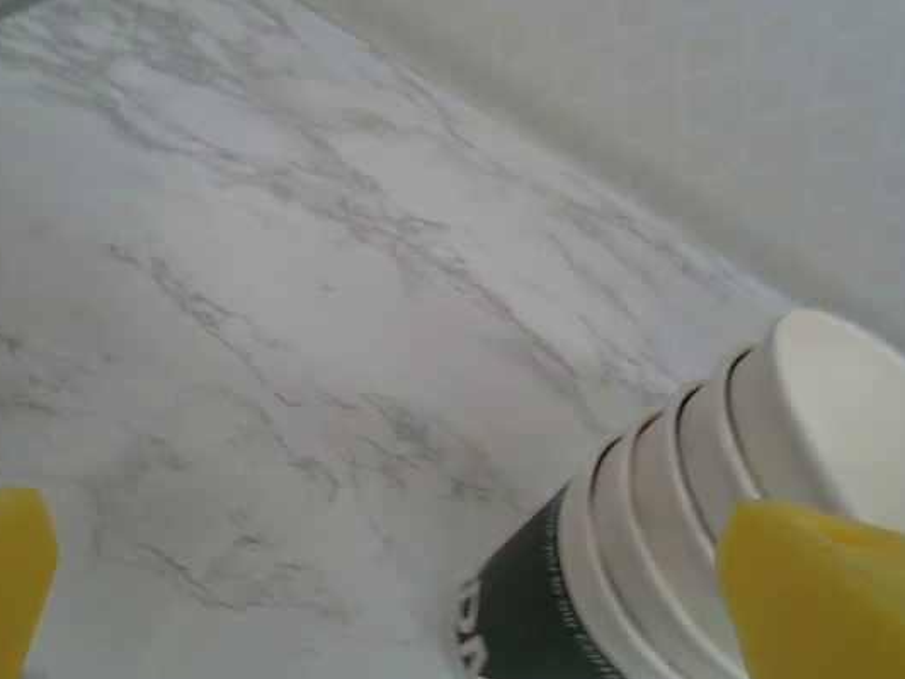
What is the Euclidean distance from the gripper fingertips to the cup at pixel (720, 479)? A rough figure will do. 4 inches
